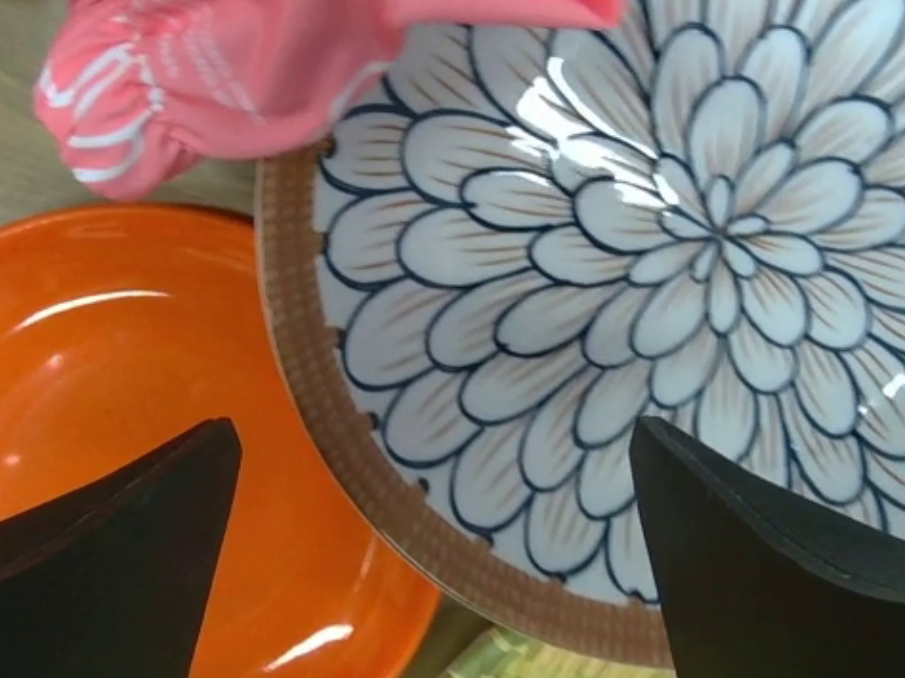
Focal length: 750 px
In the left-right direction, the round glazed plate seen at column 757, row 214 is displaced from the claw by 3.0 inches to the right.
